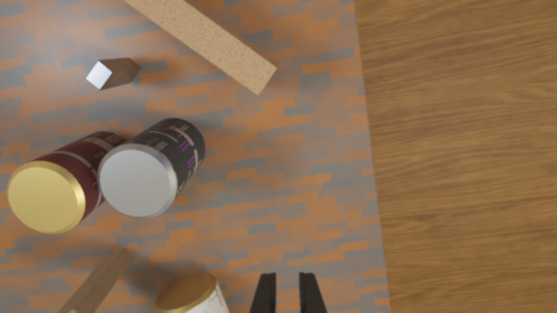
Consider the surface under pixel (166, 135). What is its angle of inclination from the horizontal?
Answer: Approximately 90 degrees.
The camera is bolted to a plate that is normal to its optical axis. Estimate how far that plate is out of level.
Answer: Approximately 16 degrees.
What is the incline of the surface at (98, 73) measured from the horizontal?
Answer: Approximately 0 degrees.
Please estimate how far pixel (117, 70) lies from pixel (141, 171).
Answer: Approximately 10.6 centimeters.
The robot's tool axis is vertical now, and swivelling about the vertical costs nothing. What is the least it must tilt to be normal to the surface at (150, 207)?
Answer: Approximately 0 degrees.
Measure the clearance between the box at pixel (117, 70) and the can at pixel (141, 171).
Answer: Approximately 5.0 centimeters.
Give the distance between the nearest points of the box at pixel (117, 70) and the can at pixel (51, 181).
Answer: Approximately 5.8 centimeters.
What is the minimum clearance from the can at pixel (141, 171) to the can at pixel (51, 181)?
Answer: Approximately 1.4 centimeters.
